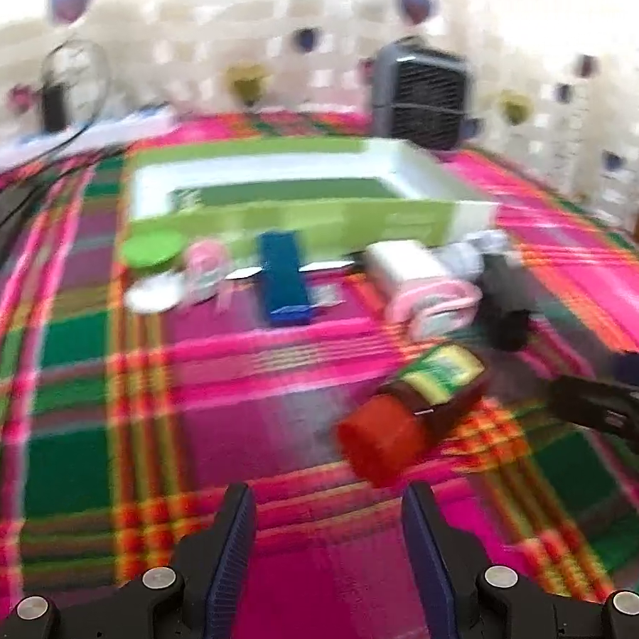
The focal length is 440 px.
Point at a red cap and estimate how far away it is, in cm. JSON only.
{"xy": [381, 438], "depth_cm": 13.4}
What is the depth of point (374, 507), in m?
0.144
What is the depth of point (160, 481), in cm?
14.2
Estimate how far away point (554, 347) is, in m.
0.219
